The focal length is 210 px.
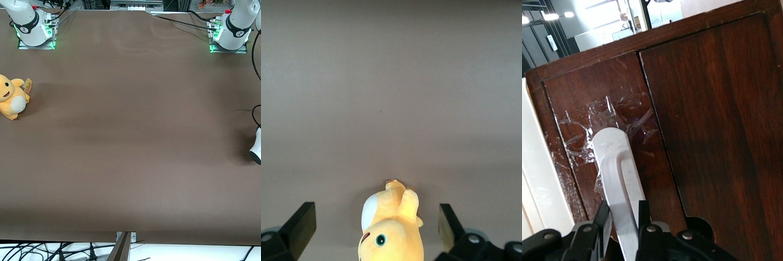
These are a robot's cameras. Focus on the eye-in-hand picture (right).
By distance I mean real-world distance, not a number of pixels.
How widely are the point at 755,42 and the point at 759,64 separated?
0.68 inches

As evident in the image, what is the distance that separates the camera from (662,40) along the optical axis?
0.547ft

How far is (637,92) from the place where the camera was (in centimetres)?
17.1

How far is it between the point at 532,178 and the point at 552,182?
18mm

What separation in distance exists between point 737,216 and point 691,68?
131 mm

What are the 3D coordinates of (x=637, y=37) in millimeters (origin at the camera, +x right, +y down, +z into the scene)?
(-12, -73, 166)

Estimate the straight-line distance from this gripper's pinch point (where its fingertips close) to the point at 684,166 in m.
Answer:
0.058

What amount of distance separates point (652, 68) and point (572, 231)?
0.127 meters

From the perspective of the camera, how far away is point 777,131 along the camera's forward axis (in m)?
0.178

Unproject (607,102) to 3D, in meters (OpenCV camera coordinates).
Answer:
(-0.037, -0.023, 0.171)

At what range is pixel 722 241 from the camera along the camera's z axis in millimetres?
189

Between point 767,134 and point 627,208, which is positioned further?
point 767,134

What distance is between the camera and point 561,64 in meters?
0.166

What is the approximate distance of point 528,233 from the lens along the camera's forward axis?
0.185 meters

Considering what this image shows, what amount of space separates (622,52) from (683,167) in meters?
0.105

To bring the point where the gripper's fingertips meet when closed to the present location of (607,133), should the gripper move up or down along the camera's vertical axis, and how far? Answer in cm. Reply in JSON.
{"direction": "up", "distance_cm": 5.3}

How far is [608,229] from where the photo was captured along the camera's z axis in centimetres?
14.4

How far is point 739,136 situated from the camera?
17.7 centimetres

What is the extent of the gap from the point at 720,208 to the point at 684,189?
0.119 ft

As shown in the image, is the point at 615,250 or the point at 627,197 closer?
the point at 627,197

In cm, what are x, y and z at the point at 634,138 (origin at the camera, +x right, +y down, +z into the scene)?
(-1.5, 0.7, 17.4)

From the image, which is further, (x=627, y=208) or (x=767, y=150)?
(x=767, y=150)

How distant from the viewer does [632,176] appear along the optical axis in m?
0.162

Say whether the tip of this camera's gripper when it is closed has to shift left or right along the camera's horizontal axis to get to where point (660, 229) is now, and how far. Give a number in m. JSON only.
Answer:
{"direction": "right", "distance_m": 0.028}

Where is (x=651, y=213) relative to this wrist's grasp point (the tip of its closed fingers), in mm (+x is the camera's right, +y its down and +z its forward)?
(22, 17, 21)
